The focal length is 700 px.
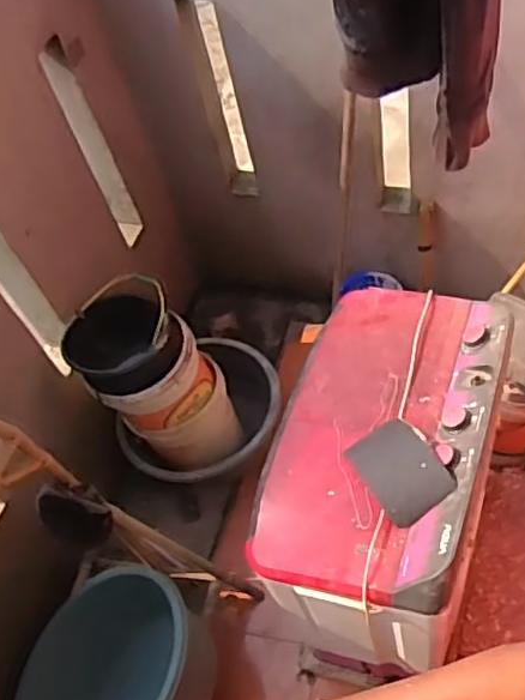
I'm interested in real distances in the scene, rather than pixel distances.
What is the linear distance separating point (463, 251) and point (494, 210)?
0.179m

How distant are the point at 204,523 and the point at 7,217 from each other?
1.043 meters

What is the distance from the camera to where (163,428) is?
82.69 inches

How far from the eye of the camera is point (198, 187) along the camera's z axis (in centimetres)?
253.0

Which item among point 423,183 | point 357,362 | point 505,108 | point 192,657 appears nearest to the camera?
point 357,362

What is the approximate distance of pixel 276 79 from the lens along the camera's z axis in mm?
2266

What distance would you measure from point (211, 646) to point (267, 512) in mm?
682

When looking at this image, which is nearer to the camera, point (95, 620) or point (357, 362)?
point (357, 362)

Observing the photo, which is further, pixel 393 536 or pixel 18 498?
pixel 18 498

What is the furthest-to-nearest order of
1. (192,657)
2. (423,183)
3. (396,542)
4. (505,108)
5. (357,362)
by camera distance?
(423,183)
(505,108)
(192,657)
(357,362)
(396,542)

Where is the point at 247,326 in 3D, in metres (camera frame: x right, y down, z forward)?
(-0.034, -0.065, 2.785)

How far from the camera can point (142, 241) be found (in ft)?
8.332

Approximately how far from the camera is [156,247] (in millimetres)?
2577

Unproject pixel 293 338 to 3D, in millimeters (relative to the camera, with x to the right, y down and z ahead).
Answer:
(138, -24, 2808)

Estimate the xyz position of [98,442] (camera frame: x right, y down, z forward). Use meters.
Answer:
(-0.488, 0.311, 2.299)

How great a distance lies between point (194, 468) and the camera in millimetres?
2244

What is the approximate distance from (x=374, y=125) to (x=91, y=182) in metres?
0.840

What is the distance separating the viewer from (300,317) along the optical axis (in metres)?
2.807

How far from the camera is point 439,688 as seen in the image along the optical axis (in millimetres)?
341

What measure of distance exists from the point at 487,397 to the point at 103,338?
1.130m

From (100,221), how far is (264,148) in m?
0.584

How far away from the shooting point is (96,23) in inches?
86.77

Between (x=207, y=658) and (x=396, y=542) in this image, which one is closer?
(x=396, y=542)
